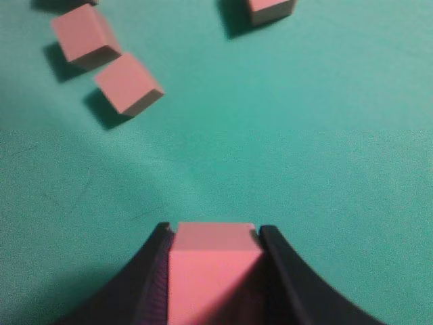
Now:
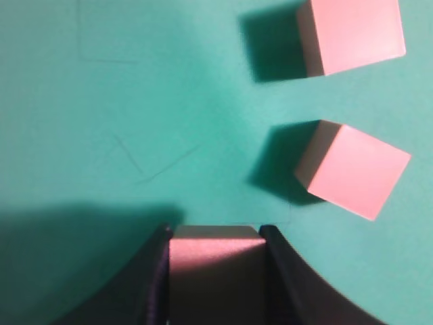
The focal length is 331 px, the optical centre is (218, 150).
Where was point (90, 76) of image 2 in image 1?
[13, 165]
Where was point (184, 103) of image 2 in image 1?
[71, 160]
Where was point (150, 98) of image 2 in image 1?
[51, 164]
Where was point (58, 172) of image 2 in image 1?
[13, 230]
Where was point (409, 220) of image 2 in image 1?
[234, 177]
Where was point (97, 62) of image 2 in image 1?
[15, 155]
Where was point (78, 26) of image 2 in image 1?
out of view
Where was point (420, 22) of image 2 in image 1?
[184, 63]
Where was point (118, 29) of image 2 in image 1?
[21, 132]
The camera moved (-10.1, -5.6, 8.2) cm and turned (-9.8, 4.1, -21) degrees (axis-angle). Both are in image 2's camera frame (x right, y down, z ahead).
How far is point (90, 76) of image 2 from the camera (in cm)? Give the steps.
Same point in image 1: (13, 165)
Lens distortion: small
Without the rotation = (13, 165) rotated by (9.8, -4.1, 21) degrees = (-7, 24)
Shift in x = -7 - 90 = -97 px
Pixels from centre = -7 - 218 = -225 px
Depth = (focal length * move right - pixels from centre * move ahead) / shift = (331 * (-10.1) - (-225) * 8.2) / (-97) = (-3343.1 - (-1845)) / (-97) = -1498.1 / (-97) = 15.4 cm
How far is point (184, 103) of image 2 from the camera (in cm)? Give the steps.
Same point in image 1: (71, 160)
Lens distortion: small
Without the rotation = (71, 160) rotated by (9.8, -4.1, 21) degrees = (55, 42)
Shift in x = 55 - 184 = -129 px
Pixels from centre = 55 - 218 = -163 px
Depth = (focal length * move right - pixels from centre * move ahead) / shift = (331 * (-10.1) - (-163) * 8.2) / (-129) = (-3343.1 - (-1336.6)) / (-129) = -2006.5 / (-129) = 15.6 cm
